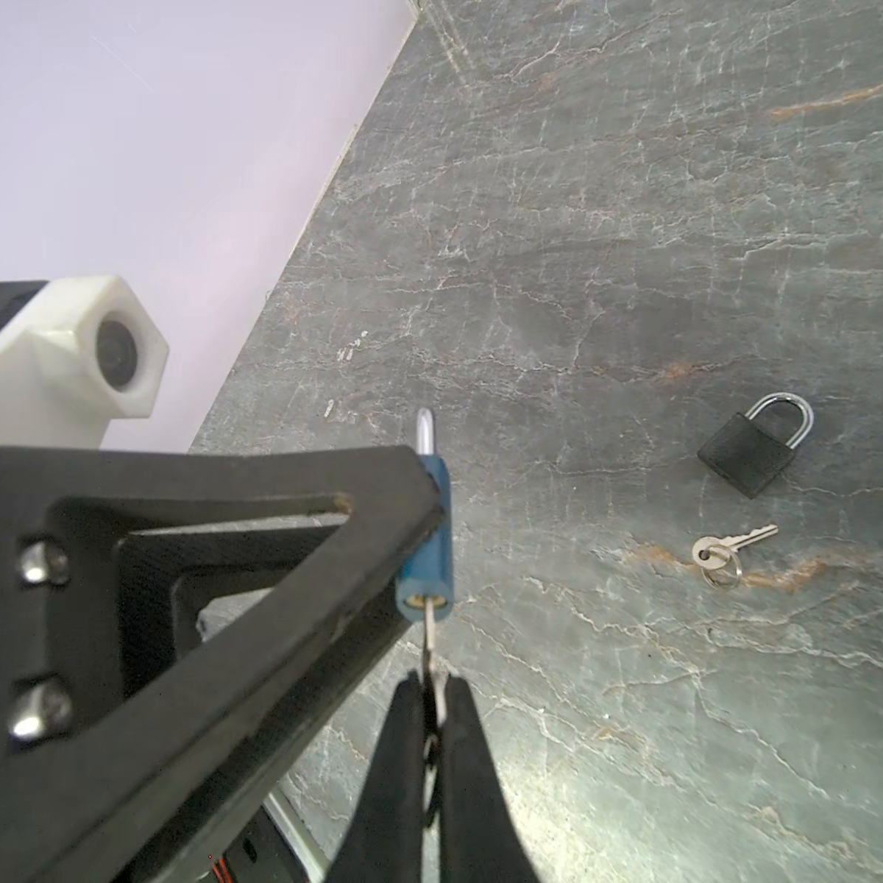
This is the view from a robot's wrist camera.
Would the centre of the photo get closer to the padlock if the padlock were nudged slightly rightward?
no
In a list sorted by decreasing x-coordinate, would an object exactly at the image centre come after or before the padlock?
after
